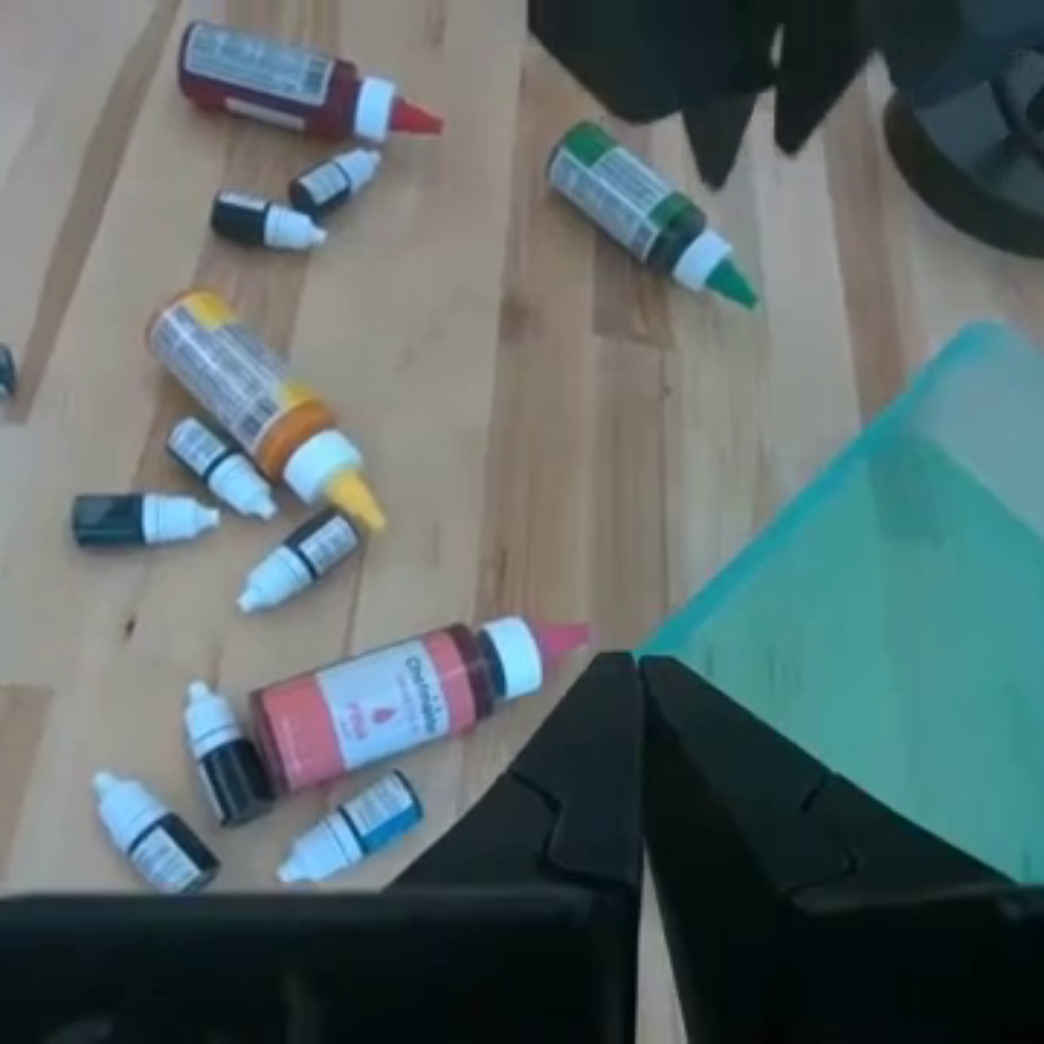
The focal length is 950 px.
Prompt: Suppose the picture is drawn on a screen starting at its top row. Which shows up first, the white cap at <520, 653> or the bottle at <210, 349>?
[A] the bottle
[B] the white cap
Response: A

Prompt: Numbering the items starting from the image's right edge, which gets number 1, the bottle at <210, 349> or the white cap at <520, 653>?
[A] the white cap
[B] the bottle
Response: A

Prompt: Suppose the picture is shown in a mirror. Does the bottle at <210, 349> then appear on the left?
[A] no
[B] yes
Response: A

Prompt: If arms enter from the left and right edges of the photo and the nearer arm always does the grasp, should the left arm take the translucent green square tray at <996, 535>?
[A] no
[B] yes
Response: A

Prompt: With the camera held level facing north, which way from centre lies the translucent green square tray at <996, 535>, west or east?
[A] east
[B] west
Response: A

